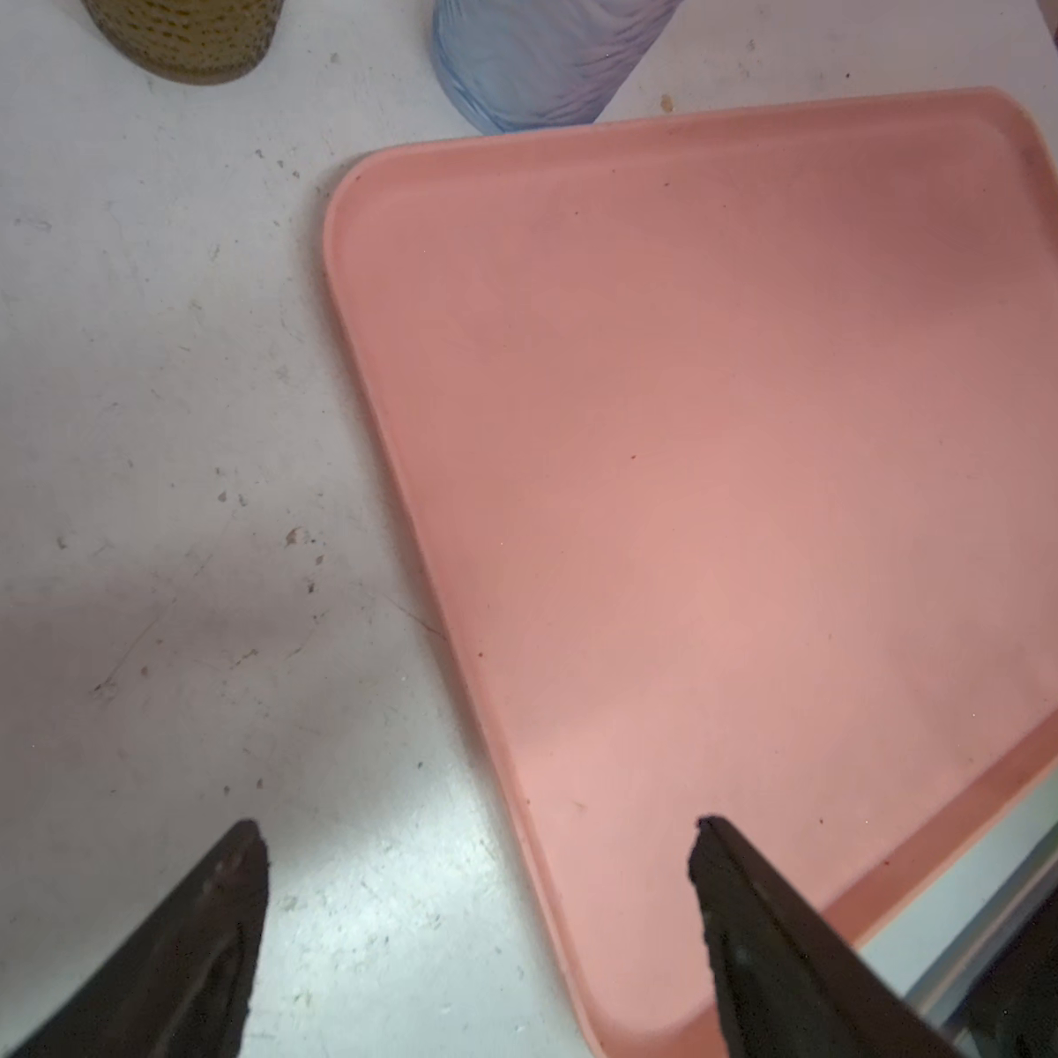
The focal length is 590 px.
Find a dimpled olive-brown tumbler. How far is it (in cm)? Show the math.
Location: (196, 41)
Edge pixels: (112, 42), (270, 42)
Size in the image = 270 − 112 = 158 px
True size ≈ 4.3 cm
Distance from the camera = focal length × true size / size in the image = 590 × 4.3 / 158 = 16.1 cm
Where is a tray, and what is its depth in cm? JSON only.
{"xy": [801, 526], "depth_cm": 22.3}
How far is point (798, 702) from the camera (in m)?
0.21
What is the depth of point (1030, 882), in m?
0.24
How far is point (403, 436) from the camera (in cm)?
17.5
